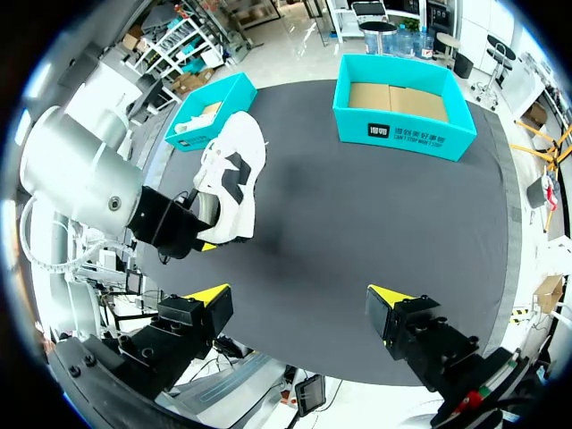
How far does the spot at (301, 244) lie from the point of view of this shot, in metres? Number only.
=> 0.482
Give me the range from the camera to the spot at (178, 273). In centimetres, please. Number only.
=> 60.7
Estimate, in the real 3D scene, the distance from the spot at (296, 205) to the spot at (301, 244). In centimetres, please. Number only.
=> 10.8
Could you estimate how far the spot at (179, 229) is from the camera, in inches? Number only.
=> 8.2
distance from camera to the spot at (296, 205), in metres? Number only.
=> 0.509
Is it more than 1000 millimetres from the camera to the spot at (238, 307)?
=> no
